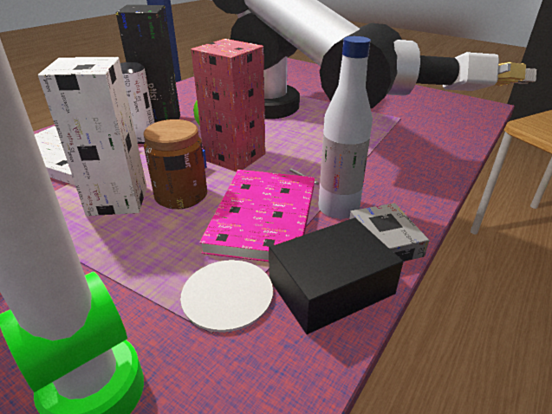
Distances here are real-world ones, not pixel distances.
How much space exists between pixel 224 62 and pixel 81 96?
191mm

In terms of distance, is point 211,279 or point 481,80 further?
point 481,80

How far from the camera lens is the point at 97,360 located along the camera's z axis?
308 mm

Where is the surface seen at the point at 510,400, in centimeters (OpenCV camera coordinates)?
(60.3, 49.6, 100.8)

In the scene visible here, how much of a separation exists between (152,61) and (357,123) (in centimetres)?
42.2

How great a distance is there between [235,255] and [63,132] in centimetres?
25.1

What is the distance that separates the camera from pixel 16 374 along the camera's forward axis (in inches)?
14.66

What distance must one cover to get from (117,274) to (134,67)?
14.63 inches

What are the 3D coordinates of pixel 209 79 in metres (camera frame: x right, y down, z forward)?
(-0.097, -0.187, 0.587)

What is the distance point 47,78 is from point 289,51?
0.476 metres

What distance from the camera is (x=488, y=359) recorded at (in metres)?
1.102

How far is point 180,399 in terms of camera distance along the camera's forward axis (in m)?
0.350

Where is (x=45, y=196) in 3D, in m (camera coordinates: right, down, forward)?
(-0.122, -0.006, 0.219)

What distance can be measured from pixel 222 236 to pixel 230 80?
0.743 feet

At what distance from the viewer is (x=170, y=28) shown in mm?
2011

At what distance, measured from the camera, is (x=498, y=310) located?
124.1 centimetres

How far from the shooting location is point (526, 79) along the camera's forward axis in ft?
2.014

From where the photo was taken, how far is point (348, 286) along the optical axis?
1.278 feet

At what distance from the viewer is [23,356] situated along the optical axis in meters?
0.264
